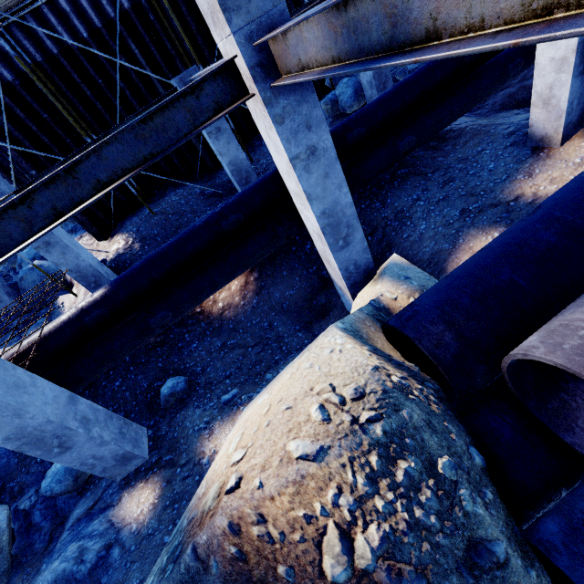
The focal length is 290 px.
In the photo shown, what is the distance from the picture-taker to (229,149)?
7.73m

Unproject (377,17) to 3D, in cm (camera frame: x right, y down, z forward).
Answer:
(50, -159, 170)

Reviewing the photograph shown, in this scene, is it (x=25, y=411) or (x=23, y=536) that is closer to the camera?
(x=25, y=411)

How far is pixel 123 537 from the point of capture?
14.6 ft

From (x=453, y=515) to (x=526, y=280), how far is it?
190 centimetres

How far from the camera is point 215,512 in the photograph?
1.28 metres

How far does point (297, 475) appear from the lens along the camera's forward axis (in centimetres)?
135

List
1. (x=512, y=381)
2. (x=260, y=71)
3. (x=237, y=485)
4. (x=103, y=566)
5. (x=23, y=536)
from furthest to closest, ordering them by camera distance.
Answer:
(x=23, y=536) > (x=103, y=566) > (x=260, y=71) > (x=512, y=381) > (x=237, y=485)

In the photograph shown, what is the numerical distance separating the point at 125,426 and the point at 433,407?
16.4 ft

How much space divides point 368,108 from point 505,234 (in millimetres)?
4800

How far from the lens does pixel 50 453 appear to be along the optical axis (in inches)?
159

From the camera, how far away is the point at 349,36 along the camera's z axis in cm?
196

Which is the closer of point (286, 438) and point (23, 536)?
point (286, 438)

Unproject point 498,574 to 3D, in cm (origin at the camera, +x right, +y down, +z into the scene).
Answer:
(120, 165, 170)

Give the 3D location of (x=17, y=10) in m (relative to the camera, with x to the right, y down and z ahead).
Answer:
(-7.48, -7.68, 7.96)

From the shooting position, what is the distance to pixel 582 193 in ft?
8.91

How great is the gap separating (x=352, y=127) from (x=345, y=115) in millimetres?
4622

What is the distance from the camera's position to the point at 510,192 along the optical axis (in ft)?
18.3

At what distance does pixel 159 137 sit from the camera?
3.07 m

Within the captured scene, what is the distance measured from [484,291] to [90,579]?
6.26 m

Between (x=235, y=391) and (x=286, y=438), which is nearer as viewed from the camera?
(x=286, y=438)

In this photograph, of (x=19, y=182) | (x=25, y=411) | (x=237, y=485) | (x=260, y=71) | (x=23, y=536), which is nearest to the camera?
(x=237, y=485)

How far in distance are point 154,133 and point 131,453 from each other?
4692 millimetres
